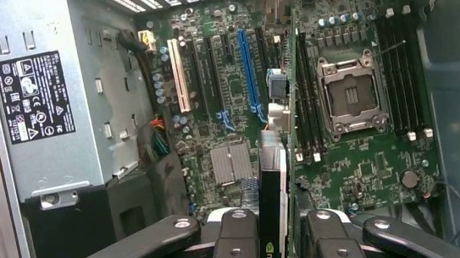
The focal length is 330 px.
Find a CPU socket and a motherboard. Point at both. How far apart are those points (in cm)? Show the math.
CPU socket: pixel (353, 101), depth ≈ 39.9 cm
Motherboard: pixel (358, 133), depth ≈ 40.3 cm
Gap in the image plane ≈ 4.0 cm
Depth gap = 40.3 - 39.9 = 0.4 cm
Distance = sqrt(gap in the image plane^2 + depth gap^2) = sqrt(4.0^2 + 0.4^2) = 4.0 cm
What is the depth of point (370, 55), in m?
0.400
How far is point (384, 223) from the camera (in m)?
0.100
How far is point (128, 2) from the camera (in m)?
0.335
